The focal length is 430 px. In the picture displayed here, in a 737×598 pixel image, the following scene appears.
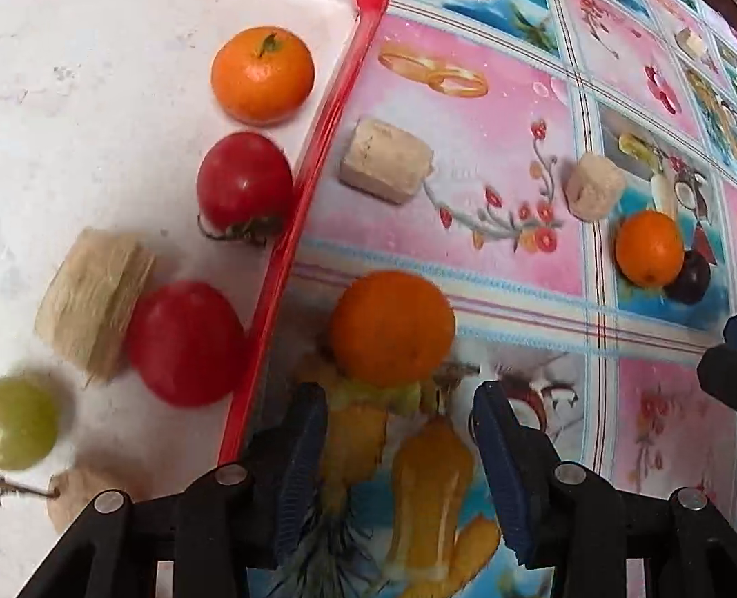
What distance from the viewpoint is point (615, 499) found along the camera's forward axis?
0.064m

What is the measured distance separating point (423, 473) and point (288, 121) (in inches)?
5.14

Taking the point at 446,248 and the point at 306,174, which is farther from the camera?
the point at 446,248

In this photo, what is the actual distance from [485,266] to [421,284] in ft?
0.161

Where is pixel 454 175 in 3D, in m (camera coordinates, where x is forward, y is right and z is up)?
(0.162, 0.034, 0.049)

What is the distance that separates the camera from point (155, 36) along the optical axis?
0.426ft

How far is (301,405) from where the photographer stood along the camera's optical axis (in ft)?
0.339

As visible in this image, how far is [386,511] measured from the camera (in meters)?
0.125

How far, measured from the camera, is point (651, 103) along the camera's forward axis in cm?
22.4

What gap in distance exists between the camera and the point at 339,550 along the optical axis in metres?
0.118

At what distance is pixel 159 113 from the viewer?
0.412ft

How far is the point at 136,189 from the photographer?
119 millimetres

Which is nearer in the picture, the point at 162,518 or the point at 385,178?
the point at 162,518

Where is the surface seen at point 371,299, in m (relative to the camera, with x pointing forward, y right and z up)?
(0.112, 0.001, 0.000)

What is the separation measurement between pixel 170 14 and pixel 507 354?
0.194 meters

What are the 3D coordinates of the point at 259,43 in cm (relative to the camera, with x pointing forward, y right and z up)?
(11.2, -3.5, 7.9)

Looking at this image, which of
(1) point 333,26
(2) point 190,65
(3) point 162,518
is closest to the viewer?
(3) point 162,518

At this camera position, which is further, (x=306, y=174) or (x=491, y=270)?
(x=491, y=270)

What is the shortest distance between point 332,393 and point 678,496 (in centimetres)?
10.0

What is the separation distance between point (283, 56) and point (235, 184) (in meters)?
0.046

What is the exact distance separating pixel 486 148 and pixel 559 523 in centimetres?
15.0

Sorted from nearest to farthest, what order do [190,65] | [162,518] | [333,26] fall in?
[162,518] < [190,65] < [333,26]

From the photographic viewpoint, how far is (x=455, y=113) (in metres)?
0.169
